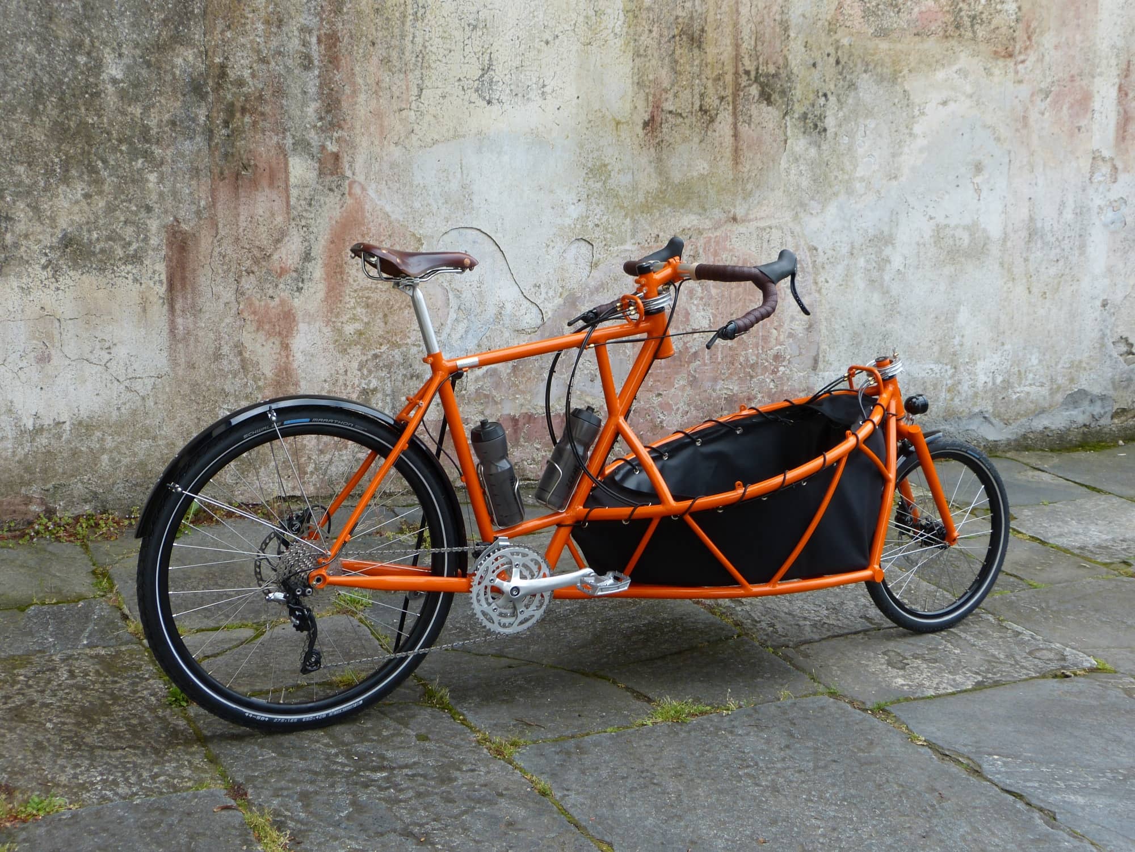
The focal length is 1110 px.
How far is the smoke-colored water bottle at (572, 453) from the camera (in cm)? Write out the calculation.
Endpoints: (592, 407), (547, 506)
Physical size ~ 30.5 cm
Apparent size = sqrt((592 - 547)**2 + (506 - 407)**2) = 109 px
Depth = focal length * physical size / apparent size = 1110 * 30.5 / 109 = 310.6 cm
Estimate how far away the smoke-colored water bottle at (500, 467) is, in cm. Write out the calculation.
Endpoints: (484, 419), (512, 526)
Physical size ~ 30.0 cm
Apparent size = sqrt((512 - 484)**2 + (526 - 419)**2) = 111 px
Depth = focal length * physical size / apparent size = 1110 * 30.0 / 111 = 300.0 cm
